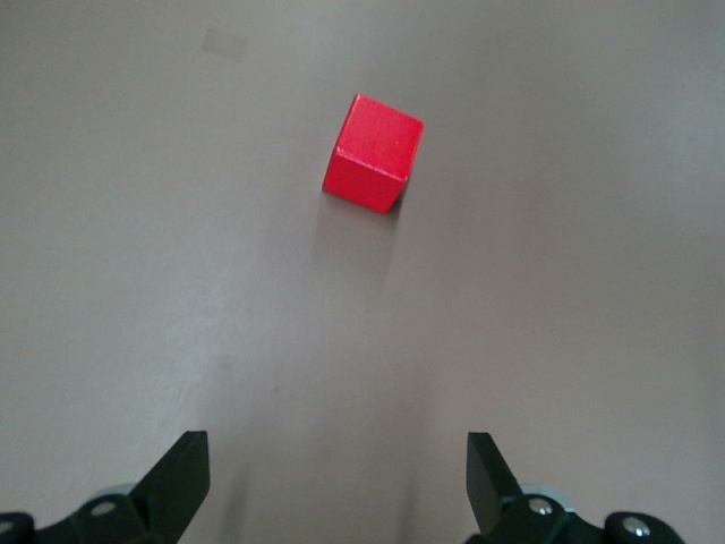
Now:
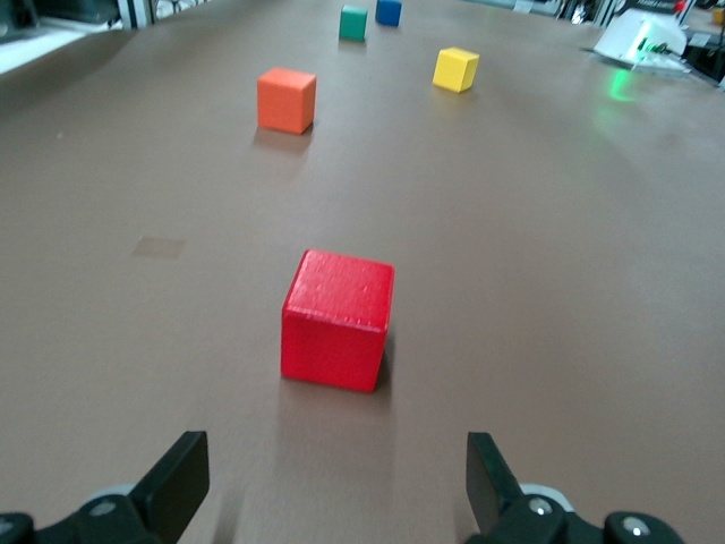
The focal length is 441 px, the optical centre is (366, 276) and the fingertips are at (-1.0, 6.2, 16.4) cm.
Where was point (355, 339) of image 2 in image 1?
[382, 181]
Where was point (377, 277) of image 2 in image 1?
[408, 132]
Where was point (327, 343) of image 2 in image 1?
[361, 179]
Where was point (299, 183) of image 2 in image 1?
out of view
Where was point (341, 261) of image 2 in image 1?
[382, 111]
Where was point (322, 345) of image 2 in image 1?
[357, 179]
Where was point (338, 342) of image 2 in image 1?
[369, 180]
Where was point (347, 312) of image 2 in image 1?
[380, 160]
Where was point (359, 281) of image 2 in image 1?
[393, 134]
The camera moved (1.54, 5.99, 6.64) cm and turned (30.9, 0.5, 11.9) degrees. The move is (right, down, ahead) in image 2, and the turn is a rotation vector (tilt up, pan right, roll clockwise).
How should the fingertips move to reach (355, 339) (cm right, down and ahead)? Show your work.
In image 1: (382, 181)
Lens distortion: small
Corrected for the turn = (382, 181) rotated by (-30.9, -0.5, -11.9) degrees = (384, 423)
Shift in y = 423 − 339 = 84 px
Pixels from centre = 423 − 276 = 147 px
Depth = (focal length × move down − pixels from centre × move ahead) ÷ shift = (441 × 5.99 − 147 × 6.64) ÷ 84 = (2641.59 − 976.08) ÷ 84 = 1665.51 ÷ 84 = 19.8 cm
Right of the camera = (x − centre x) × depth ÷ focal length = (355 − 366) × 19.8 ÷ 441 = -0.5 cm
Down from the camera = (y − centre y) × depth ÷ focal length = (339 − 276) × 19.8 ÷ 441 = 2.8 cm
Offset = (right, down, depth) − fingertips = (-0.5, 2.8, 19.8) − (-1.0, 6.2, 16.4) = (0.5, -3.4, 3.4) cm
Between the fingers? no
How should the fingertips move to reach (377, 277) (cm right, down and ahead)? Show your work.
In image 1: (408, 132)
Lens distortion: small
Corrected for the turn = (408, 132) rotated by (-30.9, -0.5, -11.9) degrees = (398, 370)
Shift in y = 370 − 277 = 93 px
Pixels from centre = 370 − 276 = 94 px
Depth = (focal length × move down − pixels from centre × move ahead) ÷ shift = (441 × 5.99 − 94 × 6.64) ÷ 93 = (2641.59 − 624.16) ÷ 93 = 2017.43 ÷ 93 = 21.7 cm
Right of the camera = (x − centre x) × depth ÷ focal length = (377 − 366) × 21.7 ÷ 441 = 0.5 cm
Down from the camera = (y − centre y) × depth ÷ focal length = (277 − 276) × 21.7 ÷ 441 = 0.0 cm
Offset = (right, down, depth) − fingertips = (0.5, 0.0, 21.7) − (-1.0, 6.2, 16.4) = (1.5, -6.2, 5.3) cm
Between the fingers? no
